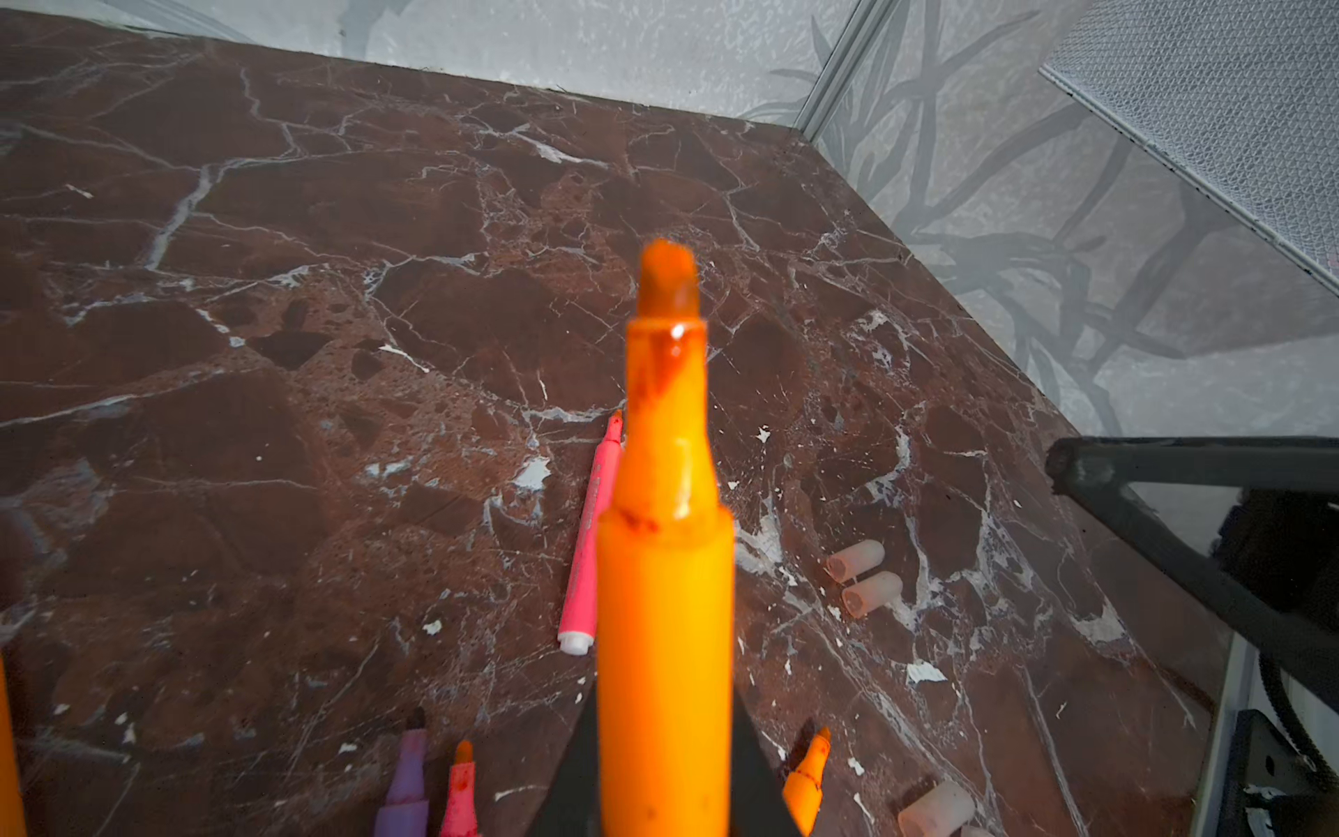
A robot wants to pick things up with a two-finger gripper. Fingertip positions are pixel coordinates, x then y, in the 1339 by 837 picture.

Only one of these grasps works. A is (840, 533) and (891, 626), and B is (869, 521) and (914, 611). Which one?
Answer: A

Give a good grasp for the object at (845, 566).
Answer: [[840, 520], [890, 640]]

